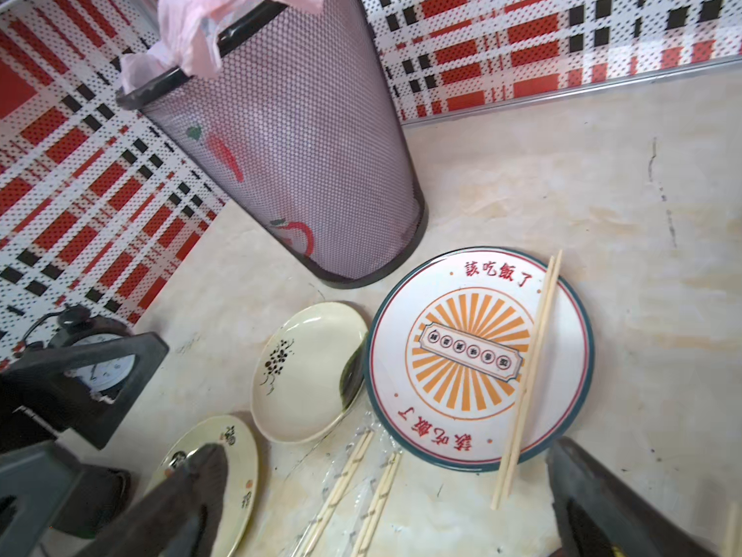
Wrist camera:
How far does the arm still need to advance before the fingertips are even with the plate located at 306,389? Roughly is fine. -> 216mm.
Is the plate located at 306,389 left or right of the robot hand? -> Left.
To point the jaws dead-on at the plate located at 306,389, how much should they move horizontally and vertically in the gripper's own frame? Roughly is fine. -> Left: 88mm; down: 177mm.
